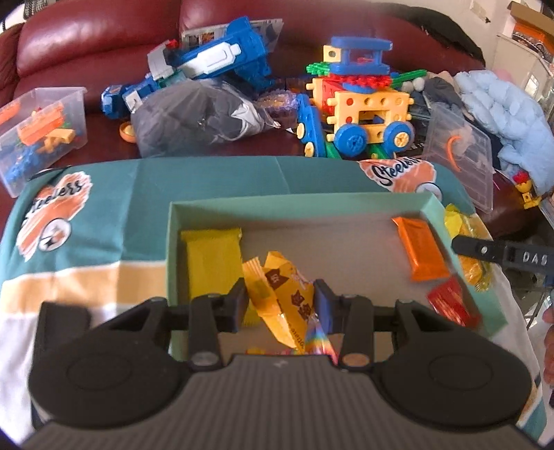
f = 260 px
**Question:** Give me the depth of the spot at x=195, y=259.
**Answer:** Approximately 10.0in

**Question:** how far away is the spot at x=85, y=295 from the spot at x=451, y=271
**Answer:** Approximately 19.1in

**Question:** What depth would a depth sensor at the camera report for the spot at x=85, y=295?
**Answer:** Approximately 8.5in

**Question:** How far is the spot at x=235, y=26 from where the picture was taken?
**Answer:** Approximately 19.5in

**Question:** How distant is the spot at x=351, y=159 from the spot at x=272, y=100?
**Answer:** Approximately 9.9in

